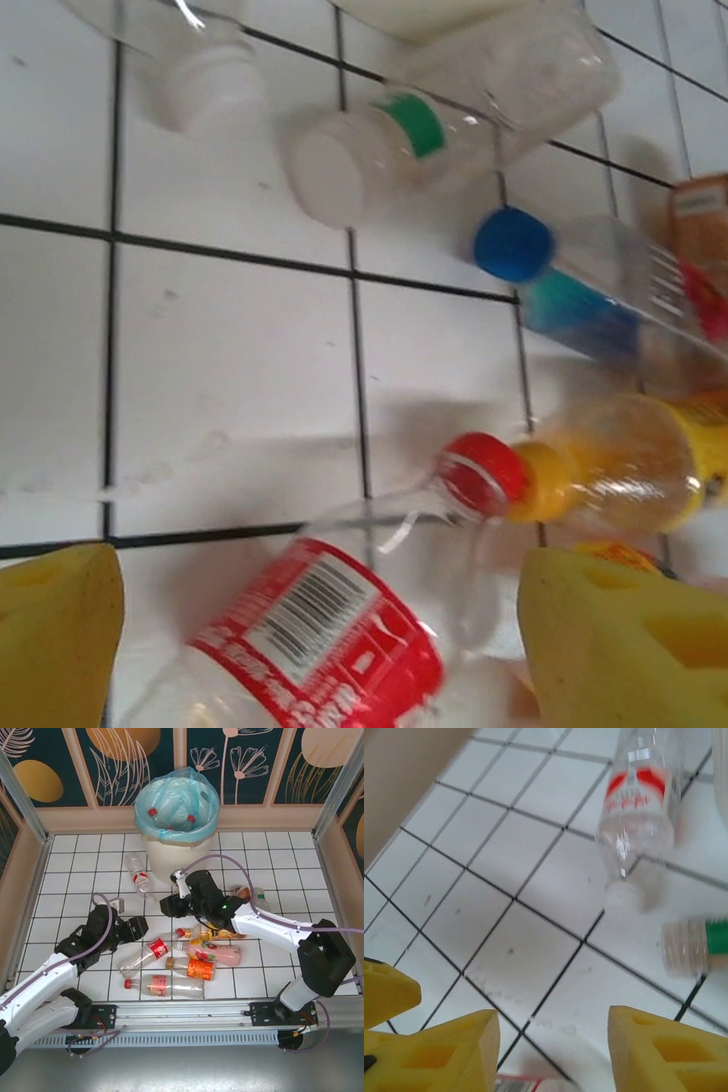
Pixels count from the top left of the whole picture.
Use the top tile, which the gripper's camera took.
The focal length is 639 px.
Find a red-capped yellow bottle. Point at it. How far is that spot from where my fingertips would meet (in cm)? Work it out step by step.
Where the fingertips would meet: at (320, 576), depth ≈ 9.4 cm
Red-capped yellow bottle: at (636, 455), depth ≈ 26.4 cm
Forward = object depth − fingertip depth = 26.4 − 9.4 = 17.0 cm
Right of the fingertips ≈ 13.5 cm
Down from the fingertips ≈ 1.2 cm
Straight-line distance = √(forward² + right² + down²) = √(17.0² + 13.5² + 1.2²) = 21.7 cm
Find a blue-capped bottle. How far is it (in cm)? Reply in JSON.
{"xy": [588, 285], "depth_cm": 28.0}
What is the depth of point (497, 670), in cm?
26.2
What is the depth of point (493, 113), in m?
0.310
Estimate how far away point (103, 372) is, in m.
0.205
